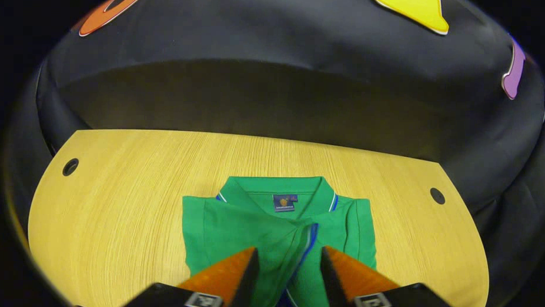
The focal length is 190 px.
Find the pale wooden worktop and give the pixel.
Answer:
[119,207]

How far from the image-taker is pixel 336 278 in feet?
0.268

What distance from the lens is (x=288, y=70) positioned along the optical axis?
239 mm

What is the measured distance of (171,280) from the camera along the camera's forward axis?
0.138 m

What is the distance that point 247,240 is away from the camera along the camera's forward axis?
0.196m

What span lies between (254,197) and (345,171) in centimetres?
17.0

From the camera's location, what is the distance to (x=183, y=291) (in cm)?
5.9

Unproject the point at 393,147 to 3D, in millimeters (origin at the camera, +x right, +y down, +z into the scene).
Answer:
(260, -23, 350)

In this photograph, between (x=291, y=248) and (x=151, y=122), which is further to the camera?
(x=151, y=122)

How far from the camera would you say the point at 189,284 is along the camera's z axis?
73 millimetres

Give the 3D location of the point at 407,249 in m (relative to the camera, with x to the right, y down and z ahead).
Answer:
(0.196, 0.155, 0.188)

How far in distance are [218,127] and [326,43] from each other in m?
0.227

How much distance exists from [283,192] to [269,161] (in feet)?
0.235

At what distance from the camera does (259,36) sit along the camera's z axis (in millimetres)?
202

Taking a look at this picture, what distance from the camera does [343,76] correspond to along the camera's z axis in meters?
0.241

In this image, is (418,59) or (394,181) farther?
(394,181)

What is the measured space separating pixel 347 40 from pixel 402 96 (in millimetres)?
147

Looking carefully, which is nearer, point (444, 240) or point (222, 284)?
point (222, 284)
